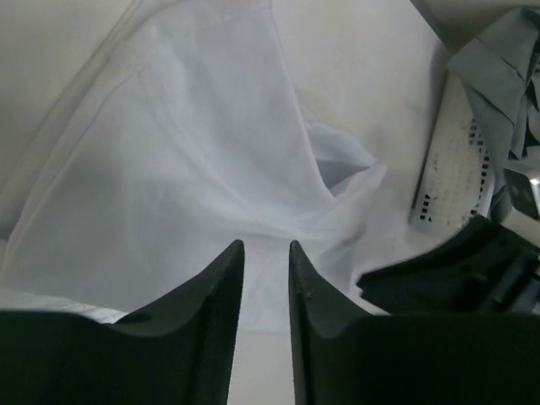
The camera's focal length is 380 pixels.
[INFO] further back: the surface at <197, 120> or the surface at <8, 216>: The surface at <197, 120>
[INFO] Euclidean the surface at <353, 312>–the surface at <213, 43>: 18.0 cm
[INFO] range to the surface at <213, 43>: 21.2 cm
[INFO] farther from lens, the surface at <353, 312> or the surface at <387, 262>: The surface at <387, 262>
